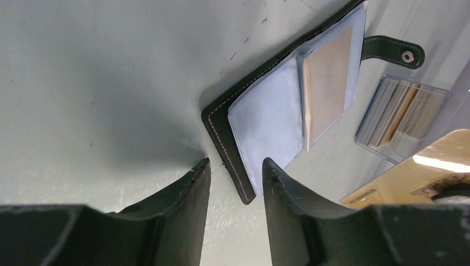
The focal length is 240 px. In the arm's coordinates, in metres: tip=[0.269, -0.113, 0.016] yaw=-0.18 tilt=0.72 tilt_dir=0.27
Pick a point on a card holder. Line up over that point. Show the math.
Card holder: pixel (384, 48)
Where the gripper would land: (229, 159)
Offset right in the picture ≈ 0.156 m
Offset up in the picture ≈ 0.049 m
Picture right, in the arm's axes = (cos(yaw), sin(yaw)) = (cos(-0.18), sin(-0.18)) = (0.984, -0.179)
Picture up, in the arm's axes = (-sin(yaw), cos(yaw)) = (0.179, 0.984)
Move = offset right * picture right + offset up * picture up = 0.156 * (0.984, -0.179) + 0.049 * (0.179, 0.984) = (0.162, 0.020) m
Target = tip + move = (0.269, -0.113) + (0.162, 0.020) = (0.431, -0.093) m
Length of the move = sqrt(0.162^2 + 0.020^2) = 0.163 m
Lined up before the move (within 0.02 m)? 0.163 >= 0.02, so no
